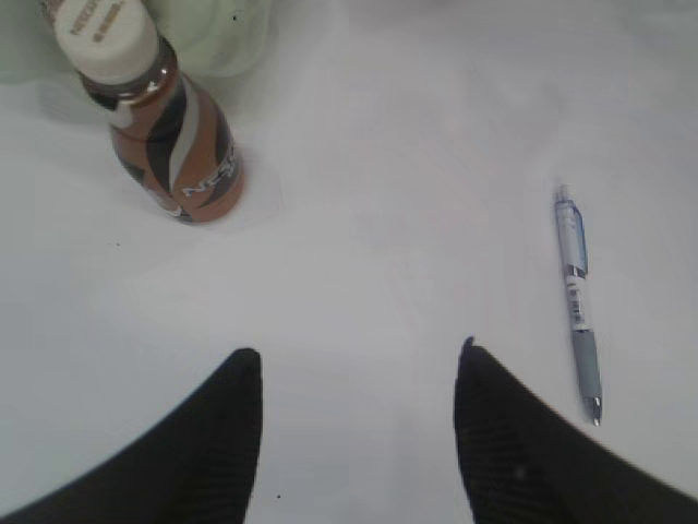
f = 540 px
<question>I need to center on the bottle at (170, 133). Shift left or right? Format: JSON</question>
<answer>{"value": "left"}</answer>
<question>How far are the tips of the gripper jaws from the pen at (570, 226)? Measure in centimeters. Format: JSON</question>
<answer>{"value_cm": 26.9}</answer>
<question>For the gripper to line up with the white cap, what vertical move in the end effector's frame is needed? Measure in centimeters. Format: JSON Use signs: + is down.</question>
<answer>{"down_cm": -7.2}</answer>
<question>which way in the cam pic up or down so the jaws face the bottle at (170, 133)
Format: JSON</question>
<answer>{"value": "up"}</answer>
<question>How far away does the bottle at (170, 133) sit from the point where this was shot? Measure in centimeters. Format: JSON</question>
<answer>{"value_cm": 23.8}</answer>
